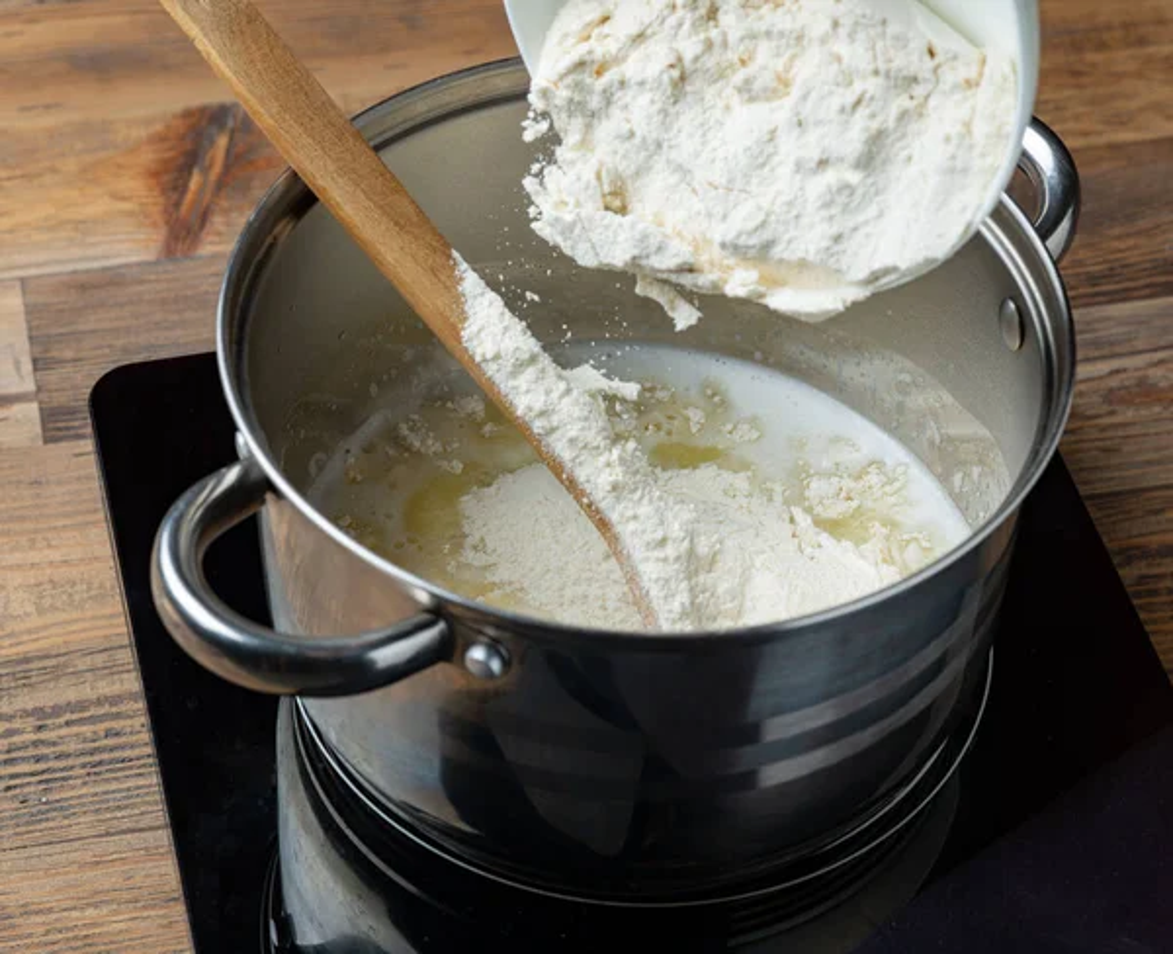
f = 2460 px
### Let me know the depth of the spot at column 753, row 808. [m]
Roughly 0.698 metres.

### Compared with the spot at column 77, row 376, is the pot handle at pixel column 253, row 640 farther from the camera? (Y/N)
N

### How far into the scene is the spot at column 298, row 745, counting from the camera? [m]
About 0.786 metres.

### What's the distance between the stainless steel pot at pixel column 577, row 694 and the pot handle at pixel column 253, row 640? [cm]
About 8.8 centimetres apart.

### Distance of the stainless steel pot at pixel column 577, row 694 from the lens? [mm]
The stainless steel pot at pixel column 577, row 694 sits about 656 millimetres away.

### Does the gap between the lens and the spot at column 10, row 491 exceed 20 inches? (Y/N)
Y

